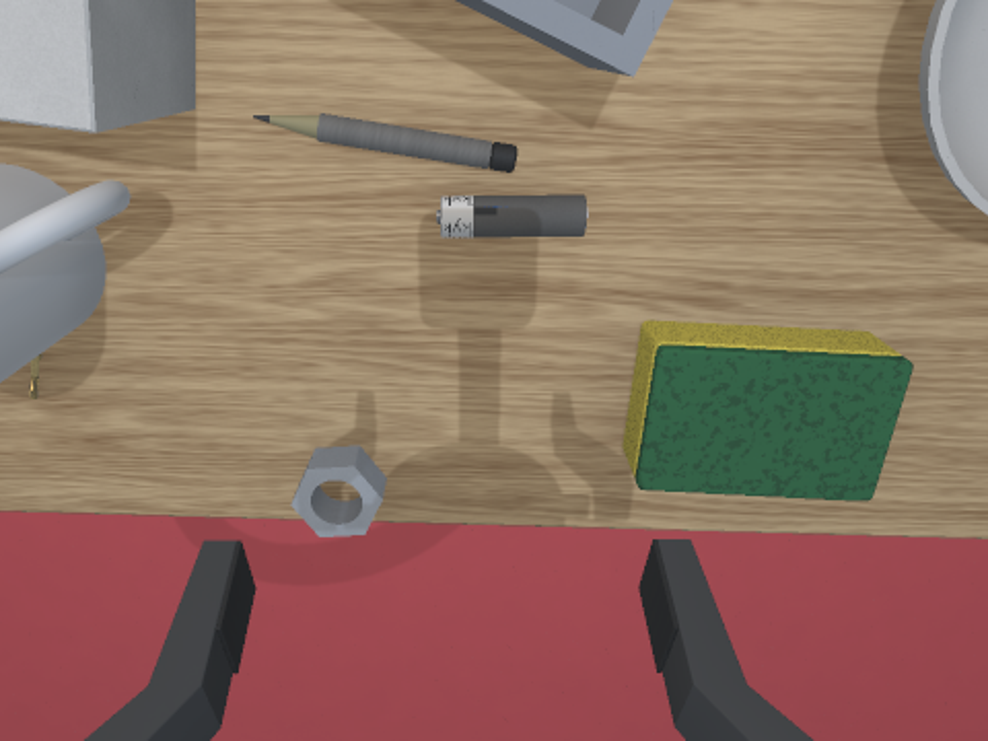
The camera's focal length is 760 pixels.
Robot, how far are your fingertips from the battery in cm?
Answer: The fingertips are 15.9 centimetres from the battery.
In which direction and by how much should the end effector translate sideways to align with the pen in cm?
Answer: It's 1.5 centimetres left.
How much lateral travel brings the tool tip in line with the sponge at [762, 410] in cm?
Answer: About 11.0 centimetres right.
